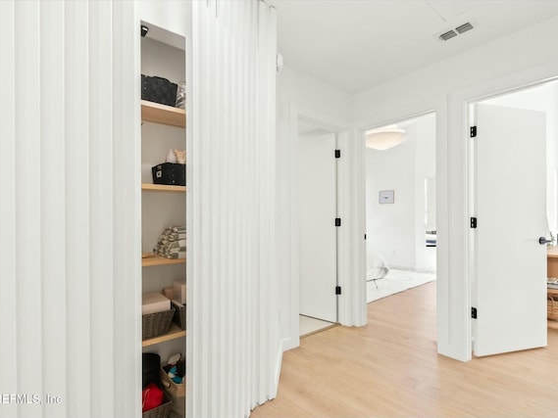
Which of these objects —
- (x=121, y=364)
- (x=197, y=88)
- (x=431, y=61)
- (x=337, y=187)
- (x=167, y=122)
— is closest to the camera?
(x=121, y=364)

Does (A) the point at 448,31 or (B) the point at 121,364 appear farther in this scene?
(A) the point at 448,31

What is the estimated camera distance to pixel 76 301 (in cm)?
104

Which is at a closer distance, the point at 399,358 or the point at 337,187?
the point at 399,358

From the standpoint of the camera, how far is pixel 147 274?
1737 mm

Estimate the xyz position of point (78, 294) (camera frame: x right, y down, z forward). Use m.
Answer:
(-0.73, 0.31, 1.04)

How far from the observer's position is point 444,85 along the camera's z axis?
2.67m

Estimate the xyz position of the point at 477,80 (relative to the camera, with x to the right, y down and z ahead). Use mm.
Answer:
(1612, -1050, 2475)

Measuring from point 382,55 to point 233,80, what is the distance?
65.7 inches

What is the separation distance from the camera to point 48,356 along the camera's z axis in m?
0.98

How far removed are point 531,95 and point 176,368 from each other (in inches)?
208

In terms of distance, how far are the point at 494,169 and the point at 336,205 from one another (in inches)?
57.3

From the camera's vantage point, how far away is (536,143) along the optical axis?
281 cm

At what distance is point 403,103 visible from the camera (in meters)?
2.95

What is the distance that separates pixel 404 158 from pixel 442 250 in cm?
421

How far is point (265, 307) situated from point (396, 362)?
1335mm

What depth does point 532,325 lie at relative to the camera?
273 cm

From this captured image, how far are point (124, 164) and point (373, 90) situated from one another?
9.28 feet

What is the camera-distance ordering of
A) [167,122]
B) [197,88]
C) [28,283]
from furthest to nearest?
[167,122] → [197,88] → [28,283]

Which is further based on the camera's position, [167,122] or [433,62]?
[433,62]

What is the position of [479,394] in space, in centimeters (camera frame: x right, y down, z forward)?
(131, 122, 199)

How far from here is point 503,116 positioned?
267 cm

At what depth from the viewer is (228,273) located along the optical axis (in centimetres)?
155
